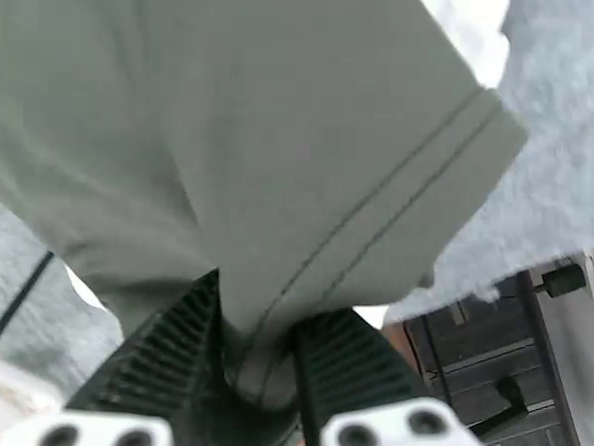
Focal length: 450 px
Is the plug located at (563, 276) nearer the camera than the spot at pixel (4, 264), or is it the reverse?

the spot at pixel (4, 264)

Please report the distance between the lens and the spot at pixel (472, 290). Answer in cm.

23.7cm

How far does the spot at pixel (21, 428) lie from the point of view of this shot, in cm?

7.3cm

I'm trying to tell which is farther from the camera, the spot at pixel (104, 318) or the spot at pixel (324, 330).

the spot at pixel (104, 318)

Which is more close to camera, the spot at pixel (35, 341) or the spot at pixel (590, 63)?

the spot at pixel (590, 63)

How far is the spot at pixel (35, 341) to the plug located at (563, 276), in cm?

74.0cm

